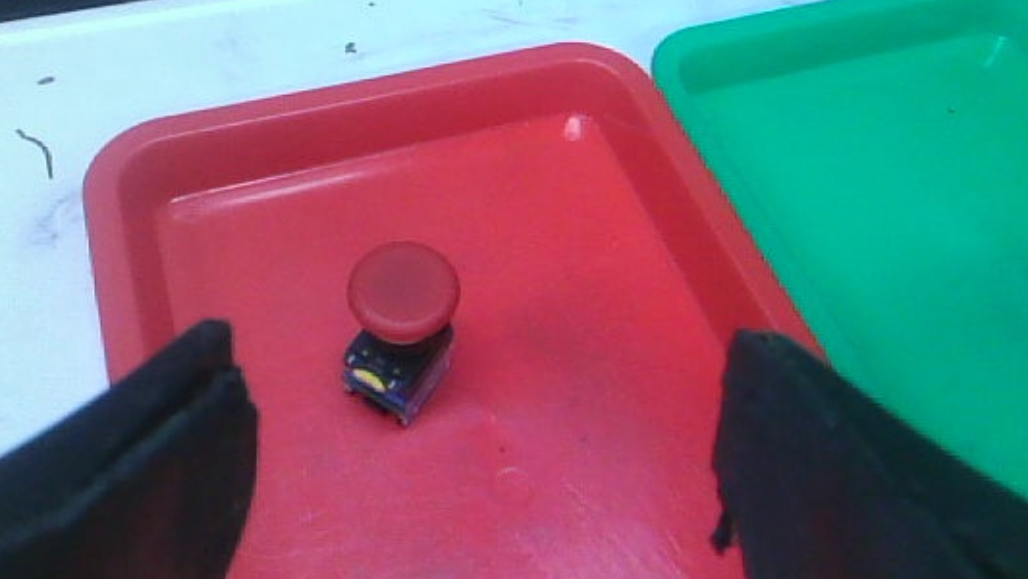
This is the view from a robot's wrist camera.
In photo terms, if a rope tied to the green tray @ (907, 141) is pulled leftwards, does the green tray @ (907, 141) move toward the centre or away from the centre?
Toward the centre.
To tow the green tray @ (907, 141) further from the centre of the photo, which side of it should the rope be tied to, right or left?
Right.
